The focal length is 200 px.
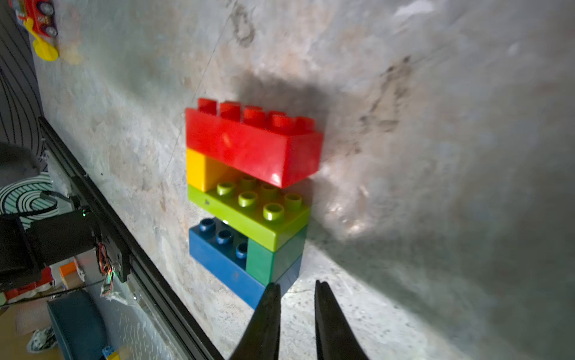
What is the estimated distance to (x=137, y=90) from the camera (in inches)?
6.47

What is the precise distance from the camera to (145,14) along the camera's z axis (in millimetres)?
138

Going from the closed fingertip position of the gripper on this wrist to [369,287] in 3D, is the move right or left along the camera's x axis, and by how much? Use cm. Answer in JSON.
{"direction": "right", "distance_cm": 3.8}

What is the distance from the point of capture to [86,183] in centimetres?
31.5

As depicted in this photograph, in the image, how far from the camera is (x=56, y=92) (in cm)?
28.6

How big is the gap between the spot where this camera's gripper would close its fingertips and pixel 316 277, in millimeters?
25

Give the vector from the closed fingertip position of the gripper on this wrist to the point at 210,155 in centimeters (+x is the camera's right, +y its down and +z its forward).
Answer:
(-3.9, -6.1, 0.2)

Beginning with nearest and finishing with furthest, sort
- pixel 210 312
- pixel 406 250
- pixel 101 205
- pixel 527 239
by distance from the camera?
pixel 527 239 < pixel 406 250 < pixel 210 312 < pixel 101 205

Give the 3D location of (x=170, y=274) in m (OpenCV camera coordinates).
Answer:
(-0.128, 0.095, 0.215)

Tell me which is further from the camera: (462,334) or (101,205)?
(101,205)

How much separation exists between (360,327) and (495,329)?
0.183 ft

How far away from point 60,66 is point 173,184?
244mm

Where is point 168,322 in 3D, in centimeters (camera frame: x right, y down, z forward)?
(-15.1, 16.5, 24.8)

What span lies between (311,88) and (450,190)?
67mm

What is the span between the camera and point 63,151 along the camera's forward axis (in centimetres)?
34.9

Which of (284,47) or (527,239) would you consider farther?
(284,47)

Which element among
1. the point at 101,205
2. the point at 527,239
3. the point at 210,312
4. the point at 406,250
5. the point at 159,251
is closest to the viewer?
the point at 527,239

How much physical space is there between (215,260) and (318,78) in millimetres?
102

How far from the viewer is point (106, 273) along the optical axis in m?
0.301

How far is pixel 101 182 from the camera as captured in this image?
27.1 centimetres

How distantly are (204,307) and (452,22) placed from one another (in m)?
0.247

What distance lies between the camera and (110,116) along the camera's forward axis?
0.200m

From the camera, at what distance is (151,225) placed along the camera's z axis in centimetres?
21.3

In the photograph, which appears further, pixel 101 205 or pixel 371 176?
pixel 101 205

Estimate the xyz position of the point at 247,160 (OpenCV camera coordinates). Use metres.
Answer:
(-0.019, -0.007, 0.087)

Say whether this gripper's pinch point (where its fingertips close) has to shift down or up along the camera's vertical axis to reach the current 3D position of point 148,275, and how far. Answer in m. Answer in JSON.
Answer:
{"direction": "down", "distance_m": 0.066}
